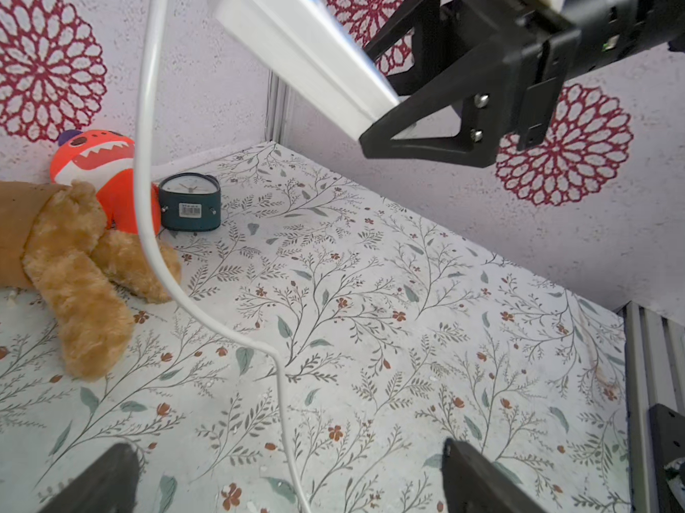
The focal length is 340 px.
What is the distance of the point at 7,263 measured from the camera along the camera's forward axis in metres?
0.269

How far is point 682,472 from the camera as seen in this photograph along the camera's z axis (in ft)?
1.215

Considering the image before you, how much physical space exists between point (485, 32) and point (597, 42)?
0.059 m

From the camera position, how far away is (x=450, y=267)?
0.565 metres

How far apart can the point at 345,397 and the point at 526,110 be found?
27.4 cm

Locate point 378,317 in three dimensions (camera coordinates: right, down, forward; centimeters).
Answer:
(4.2, 7.3, 44.3)

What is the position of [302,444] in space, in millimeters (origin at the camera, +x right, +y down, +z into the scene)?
(-37, 158, 303)

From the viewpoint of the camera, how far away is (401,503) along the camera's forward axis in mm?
291

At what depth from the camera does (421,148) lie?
0.206 metres

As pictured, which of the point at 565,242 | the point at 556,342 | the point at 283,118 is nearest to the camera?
the point at 556,342

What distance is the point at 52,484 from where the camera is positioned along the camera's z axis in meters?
0.227

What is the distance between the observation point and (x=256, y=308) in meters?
0.403

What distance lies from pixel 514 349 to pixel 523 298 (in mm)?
111

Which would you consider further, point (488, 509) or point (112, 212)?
point (112, 212)

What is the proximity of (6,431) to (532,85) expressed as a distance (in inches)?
16.64

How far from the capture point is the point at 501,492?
0.076 m

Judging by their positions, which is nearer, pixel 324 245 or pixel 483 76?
pixel 483 76
